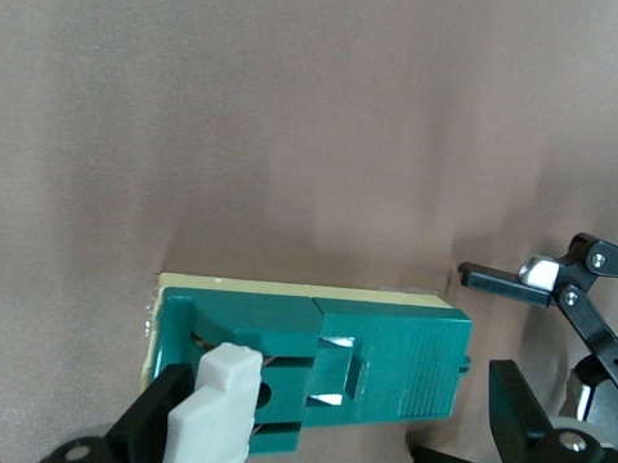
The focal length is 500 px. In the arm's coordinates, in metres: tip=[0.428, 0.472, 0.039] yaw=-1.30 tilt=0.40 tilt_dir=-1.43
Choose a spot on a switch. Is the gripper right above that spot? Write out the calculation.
Switch: pixel (334, 360)
Spot straight below the gripper: (333, 356)
Error right in the picture ≈ 0.000 m
Error up in the picture ≈ -0.002 m
Picture right, in the arm's axes = (cos(yaw), sin(yaw)) = (cos(-1.30), sin(-1.30)) = (0.267, -0.964)
Picture up, in the arm's axes = (-sin(yaw), cos(yaw)) = (0.964, 0.267)
Move = error right * picture right + error up * picture up = 0.000 * (0.267, -0.964) + (-0.002) * (0.964, 0.267) = (-0.002, -0.001) m
Goal = tip + move = (0.428, 0.472) + (-0.002, -0.001) = (0.426, 0.471) m
Distance to move = sqrt((-0.002)^2 + (-0.001)^2) = 0.002 m
Lined up (within 0.02 m)? 0.002 < 0.02, so yes
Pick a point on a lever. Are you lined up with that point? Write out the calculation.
Lever: pixel (214, 418)
Spot straight below the gripper: (333, 356)
Error right in the picture ≈ -0.043 m
Error up in the picture ≈ 0.008 m, after correcting for the viewing angle (in raw pixels, the point is below the landing spot)
Picture right, in the arm's axes = (cos(yaw), sin(yaw)) = (cos(-1.30), sin(-1.30)) = (0.267, -0.964)
Picture up, in the arm's axes = (-sin(yaw), cos(yaw)) = (0.964, 0.267)
Move = error right * picture right + error up * picture up = -0.043 * (0.267, -0.964) + 0.008 * (0.964, 0.267) = (-0.004, 0.044) m
Goal = tip + move = (0.428, 0.472) + (-0.004, 0.044) = (0.424, 0.516) m
Distance to move = sqrt((-0.004)^2 + 0.044^2) = 0.044 m
Lined up (within 0.02 m)? 0.044 >= 0.02, so no
